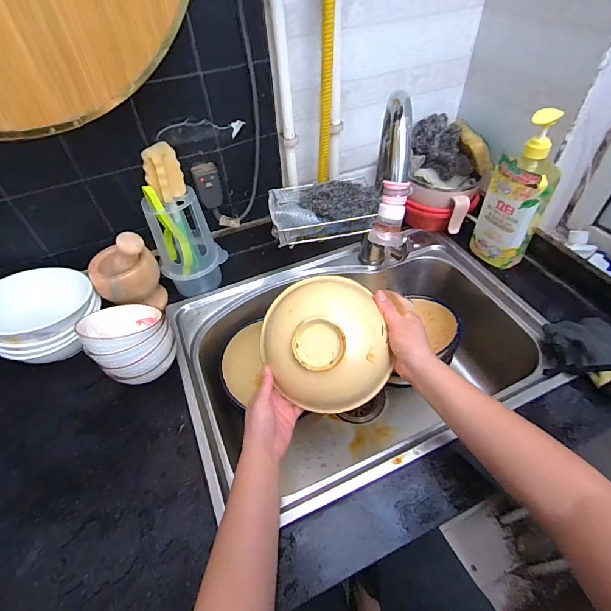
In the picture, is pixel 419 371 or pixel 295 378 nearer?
pixel 419 371

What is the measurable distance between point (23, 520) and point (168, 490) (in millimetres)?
173

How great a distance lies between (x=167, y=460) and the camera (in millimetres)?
499

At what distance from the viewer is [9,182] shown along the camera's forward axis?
1.799 ft

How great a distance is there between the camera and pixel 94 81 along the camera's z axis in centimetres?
41.3

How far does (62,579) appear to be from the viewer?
0.420 metres

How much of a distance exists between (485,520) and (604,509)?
2.782 feet

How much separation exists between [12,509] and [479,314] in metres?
0.774

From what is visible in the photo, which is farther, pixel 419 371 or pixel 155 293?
pixel 155 293

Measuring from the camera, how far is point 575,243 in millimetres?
707

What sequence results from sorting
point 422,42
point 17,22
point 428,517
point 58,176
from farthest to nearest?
point 422,42 > point 58,176 > point 428,517 > point 17,22

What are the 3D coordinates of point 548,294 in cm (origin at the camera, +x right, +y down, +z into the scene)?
(45.6, -2.0, 69.4)

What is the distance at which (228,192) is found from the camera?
0.699 m

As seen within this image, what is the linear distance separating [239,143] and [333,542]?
2.014 feet

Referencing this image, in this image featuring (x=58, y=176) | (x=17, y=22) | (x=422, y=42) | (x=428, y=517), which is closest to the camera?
(x=17, y=22)

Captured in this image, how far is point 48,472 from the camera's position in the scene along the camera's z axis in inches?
19.37

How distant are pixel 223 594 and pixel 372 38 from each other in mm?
785

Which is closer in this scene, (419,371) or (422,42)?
(419,371)

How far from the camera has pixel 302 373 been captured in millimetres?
496

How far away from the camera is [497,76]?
686 millimetres

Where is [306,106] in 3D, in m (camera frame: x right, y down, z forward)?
(0.002, -0.348, 0.645)

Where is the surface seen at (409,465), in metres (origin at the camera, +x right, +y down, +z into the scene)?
(0.133, 0.205, 0.475)

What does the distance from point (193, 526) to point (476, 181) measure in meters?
0.762
